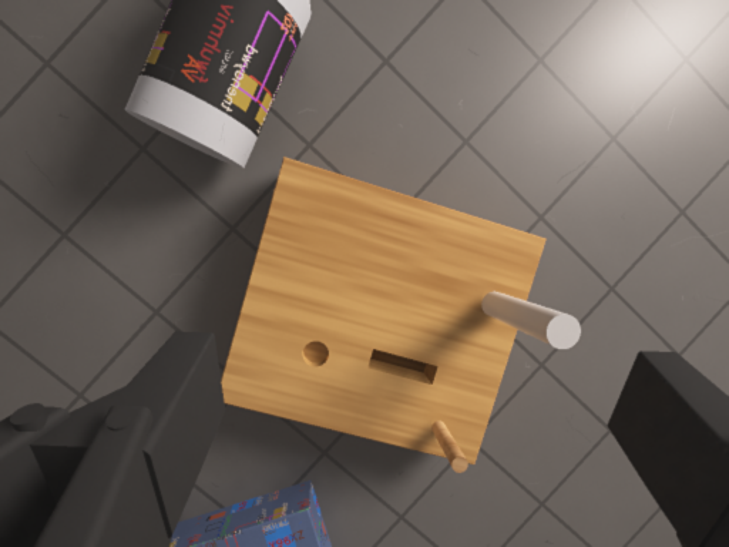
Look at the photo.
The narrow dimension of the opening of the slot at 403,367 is 0.009 m.
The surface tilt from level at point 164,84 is 15°.
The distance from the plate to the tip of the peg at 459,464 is 0.033 m.
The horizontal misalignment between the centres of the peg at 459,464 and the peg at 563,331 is 0.064 m.
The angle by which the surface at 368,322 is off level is 0°.
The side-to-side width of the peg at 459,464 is 0.007 m.
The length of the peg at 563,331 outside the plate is 0.059 m.
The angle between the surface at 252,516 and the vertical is 0°.
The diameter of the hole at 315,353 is 0.012 m.
